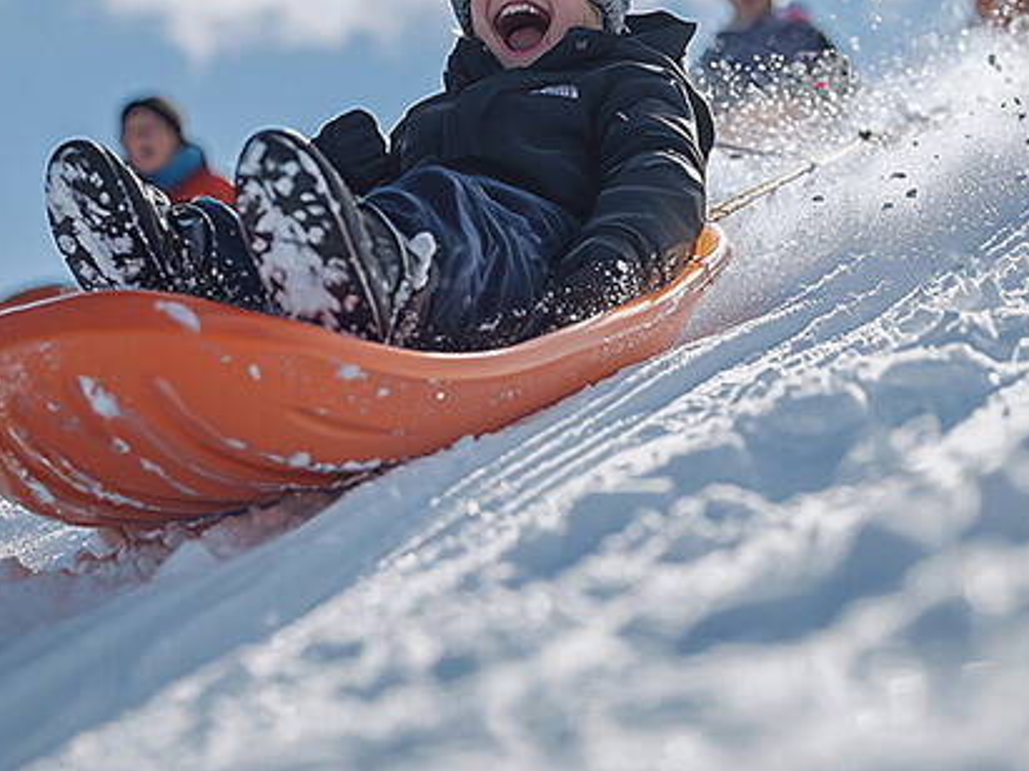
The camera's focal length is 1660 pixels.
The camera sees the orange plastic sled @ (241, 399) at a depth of 1.42m.
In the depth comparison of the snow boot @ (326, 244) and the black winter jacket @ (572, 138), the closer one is the snow boot.
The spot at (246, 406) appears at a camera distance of 1.42m.
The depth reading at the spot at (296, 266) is 1.45m.
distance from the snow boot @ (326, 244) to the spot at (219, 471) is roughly 0.23m
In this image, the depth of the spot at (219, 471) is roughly 1.47m.
